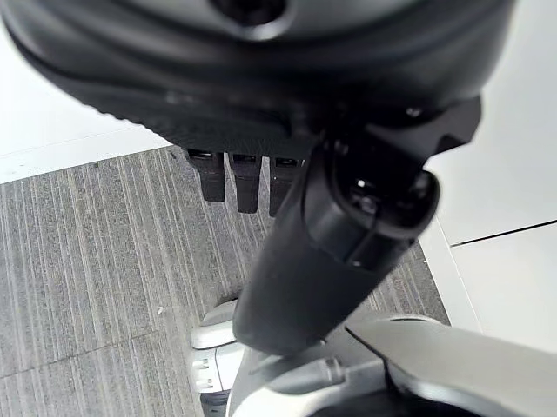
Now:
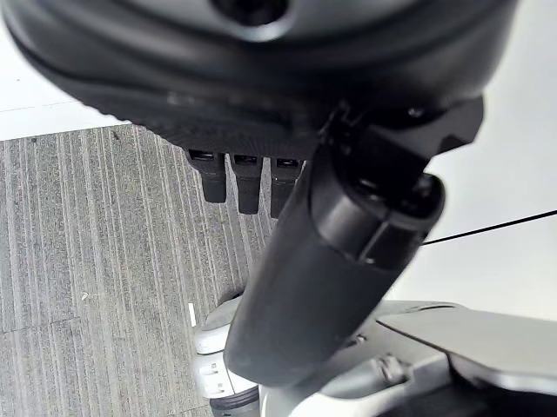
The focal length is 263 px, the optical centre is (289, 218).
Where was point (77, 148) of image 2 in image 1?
[138, 169]
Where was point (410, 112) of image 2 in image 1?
on the gripper
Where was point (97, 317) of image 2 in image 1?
[173, 329]
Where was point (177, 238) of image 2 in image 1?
[239, 248]
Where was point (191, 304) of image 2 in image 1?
hidden
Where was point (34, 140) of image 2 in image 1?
[96, 165]
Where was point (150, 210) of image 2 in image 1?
[211, 223]
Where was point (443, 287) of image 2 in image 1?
[520, 275]
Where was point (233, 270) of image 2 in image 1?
hidden
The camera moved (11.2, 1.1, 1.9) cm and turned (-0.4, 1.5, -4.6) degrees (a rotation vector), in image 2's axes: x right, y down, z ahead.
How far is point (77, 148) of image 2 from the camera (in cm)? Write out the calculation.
In image 1: (138, 169)
Lens distortion: small
Corrected for the turn = (138, 169) rotated by (0.4, -1.5, 4.6) degrees = (133, 154)
Parallax in x = 133 - 77 = 56 px
Pixels from centre = 133 - 289 = -156 px
Depth = (focal length * move right - pixels from centre * move ahead) / parallax = (263 * 11.2 - (-156) * 1.9) / 56 = (2945.6 - (-296.4)) / 56 = 3242 / 56 = 57.9 cm
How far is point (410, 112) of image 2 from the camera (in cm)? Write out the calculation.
In image 1: it moves with the camera, so can't triangulate
Estimated depth ≈ 5.2 cm
